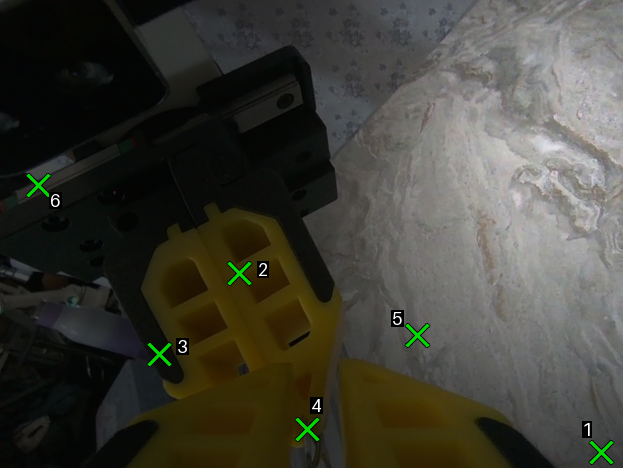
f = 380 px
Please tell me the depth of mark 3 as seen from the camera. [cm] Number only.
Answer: 9.5
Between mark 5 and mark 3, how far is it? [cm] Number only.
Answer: 34.2
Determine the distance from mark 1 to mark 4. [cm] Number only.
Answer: 26.9
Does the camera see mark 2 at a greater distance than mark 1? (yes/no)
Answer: no
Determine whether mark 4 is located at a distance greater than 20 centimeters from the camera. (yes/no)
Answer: no
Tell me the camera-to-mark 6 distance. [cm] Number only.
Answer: 10.6
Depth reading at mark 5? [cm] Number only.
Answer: 39.5
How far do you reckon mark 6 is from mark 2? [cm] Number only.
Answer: 6.4
